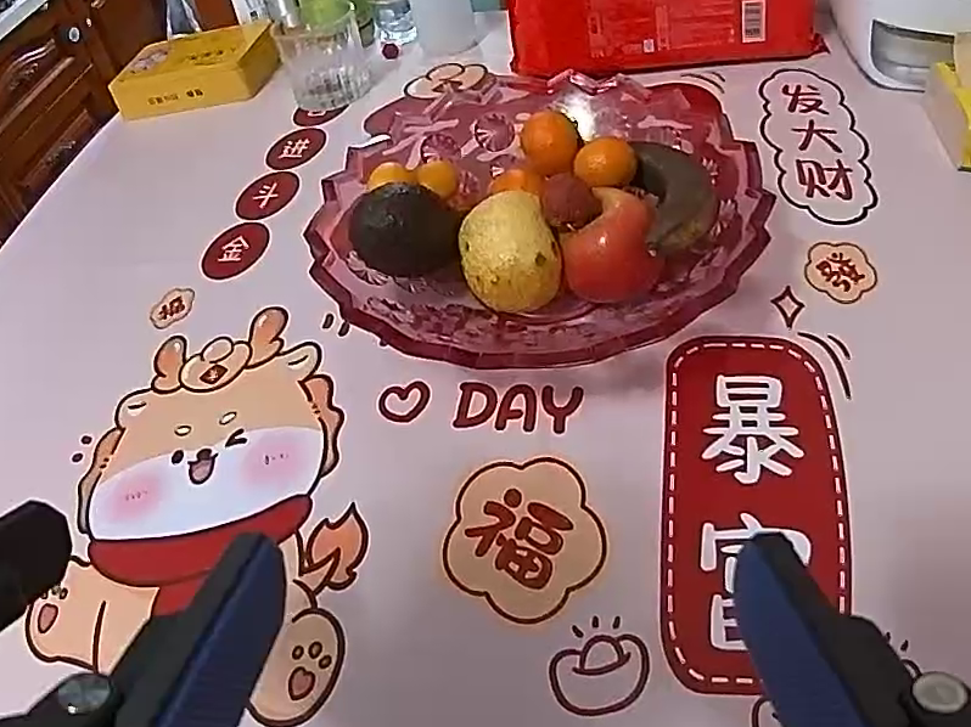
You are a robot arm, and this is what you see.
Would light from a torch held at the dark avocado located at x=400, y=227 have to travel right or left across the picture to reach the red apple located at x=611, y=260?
Right.

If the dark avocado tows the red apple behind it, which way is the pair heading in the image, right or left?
Left.

